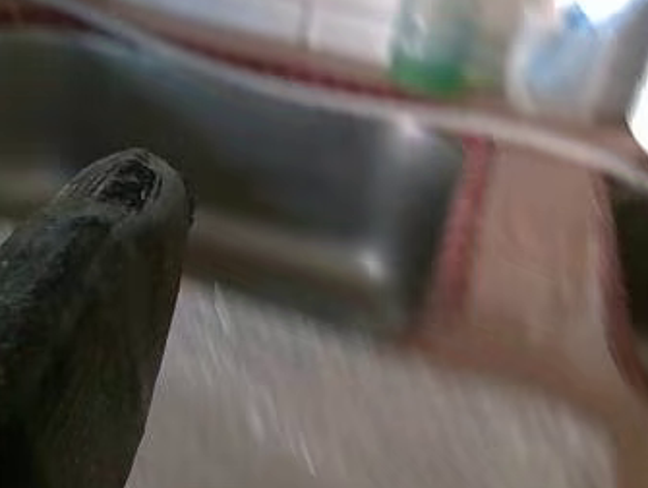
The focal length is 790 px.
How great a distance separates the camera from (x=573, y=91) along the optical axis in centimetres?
55.0

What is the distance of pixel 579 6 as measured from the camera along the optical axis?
519mm

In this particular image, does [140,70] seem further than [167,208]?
Yes

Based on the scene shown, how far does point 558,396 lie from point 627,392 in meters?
0.032

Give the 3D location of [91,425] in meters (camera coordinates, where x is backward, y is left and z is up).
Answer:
(-0.073, 0.021, -0.016)

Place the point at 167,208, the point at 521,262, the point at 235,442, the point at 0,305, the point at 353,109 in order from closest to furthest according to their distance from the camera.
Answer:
the point at 0,305, the point at 167,208, the point at 235,442, the point at 521,262, the point at 353,109

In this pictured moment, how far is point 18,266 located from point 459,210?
1.261 ft

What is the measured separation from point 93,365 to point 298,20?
2.021ft

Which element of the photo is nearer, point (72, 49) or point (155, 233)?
point (155, 233)

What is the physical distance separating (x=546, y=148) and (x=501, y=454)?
0.332m

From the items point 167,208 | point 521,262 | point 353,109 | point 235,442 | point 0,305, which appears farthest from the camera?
point 353,109

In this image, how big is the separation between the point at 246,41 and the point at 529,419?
1.529ft

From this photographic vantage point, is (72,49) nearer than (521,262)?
No

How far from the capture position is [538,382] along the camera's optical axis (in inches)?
12.09

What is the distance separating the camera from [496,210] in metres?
0.442

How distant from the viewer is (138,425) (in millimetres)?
86

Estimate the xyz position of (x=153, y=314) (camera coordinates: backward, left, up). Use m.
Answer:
(-0.087, 0.019, -0.007)

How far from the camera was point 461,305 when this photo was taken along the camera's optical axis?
350 mm

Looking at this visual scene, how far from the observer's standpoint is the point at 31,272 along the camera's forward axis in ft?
0.231

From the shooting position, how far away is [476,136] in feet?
1.757

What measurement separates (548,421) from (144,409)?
194 mm

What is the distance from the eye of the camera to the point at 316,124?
582 millimetres

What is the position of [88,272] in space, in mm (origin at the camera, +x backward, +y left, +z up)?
(-73, 21, -2)
